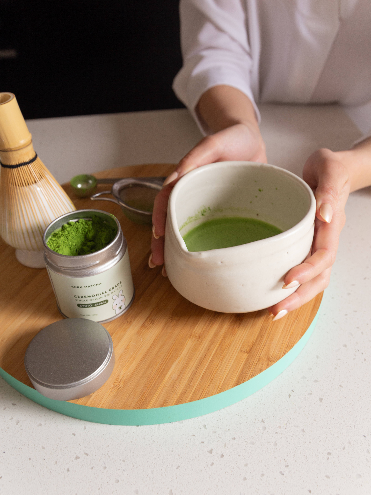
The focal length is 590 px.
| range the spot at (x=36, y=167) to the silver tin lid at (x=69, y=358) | 16.1 cm |
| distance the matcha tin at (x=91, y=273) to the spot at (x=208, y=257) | 9.0 cm |
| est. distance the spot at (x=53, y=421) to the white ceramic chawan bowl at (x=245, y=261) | 18.7 cm |
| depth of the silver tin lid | 42.8 cm |
